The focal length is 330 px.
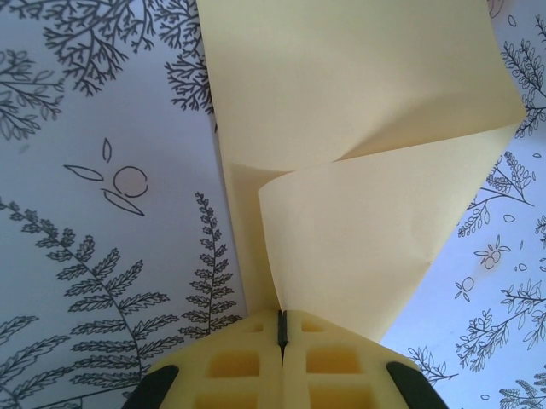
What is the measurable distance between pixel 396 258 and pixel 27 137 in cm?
10.4

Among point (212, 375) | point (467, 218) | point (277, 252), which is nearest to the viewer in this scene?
point (212, 375)

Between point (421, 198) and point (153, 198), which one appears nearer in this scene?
point (153, 198)

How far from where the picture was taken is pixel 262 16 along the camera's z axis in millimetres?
83

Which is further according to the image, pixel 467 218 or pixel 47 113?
pixel 467 218

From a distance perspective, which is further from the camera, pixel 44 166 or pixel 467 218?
pixel 467 218

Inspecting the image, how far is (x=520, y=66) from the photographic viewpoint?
0.119 metres

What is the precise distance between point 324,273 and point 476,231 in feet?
0.211

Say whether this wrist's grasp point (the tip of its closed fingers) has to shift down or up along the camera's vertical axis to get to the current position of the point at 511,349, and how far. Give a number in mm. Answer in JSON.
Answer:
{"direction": "down", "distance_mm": 27}

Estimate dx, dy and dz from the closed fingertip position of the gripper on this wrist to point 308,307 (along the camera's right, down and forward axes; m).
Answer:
(0.008, -0.004, 0.005)

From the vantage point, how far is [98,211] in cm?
7.5

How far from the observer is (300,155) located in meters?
0.091

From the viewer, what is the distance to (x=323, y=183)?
0.095 m

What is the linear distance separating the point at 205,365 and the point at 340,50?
8.6 cm

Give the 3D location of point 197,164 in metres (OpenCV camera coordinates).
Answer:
(-0.019, -0.010, 0.082)

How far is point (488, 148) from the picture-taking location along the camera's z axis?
4.60 inches

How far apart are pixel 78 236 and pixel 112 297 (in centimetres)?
1.7

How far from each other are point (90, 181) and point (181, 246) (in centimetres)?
2.5

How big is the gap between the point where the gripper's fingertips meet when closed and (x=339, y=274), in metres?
0.023

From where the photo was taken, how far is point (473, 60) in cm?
11.0

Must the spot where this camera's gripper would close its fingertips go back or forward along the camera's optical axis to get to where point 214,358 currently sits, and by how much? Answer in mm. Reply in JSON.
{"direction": "back", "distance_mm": 24}

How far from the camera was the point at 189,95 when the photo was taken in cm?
7.9

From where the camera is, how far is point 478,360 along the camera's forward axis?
0.131 m

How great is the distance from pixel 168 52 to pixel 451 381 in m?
0.148

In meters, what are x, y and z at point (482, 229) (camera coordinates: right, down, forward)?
(0.077, 0.009, 0.122)

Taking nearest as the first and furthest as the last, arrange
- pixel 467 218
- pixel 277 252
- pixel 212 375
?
1. pixel 212 375
2. pixel 277 252
3. pixel 467 218

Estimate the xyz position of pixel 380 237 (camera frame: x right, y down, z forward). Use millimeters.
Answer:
(33, 10, 105)
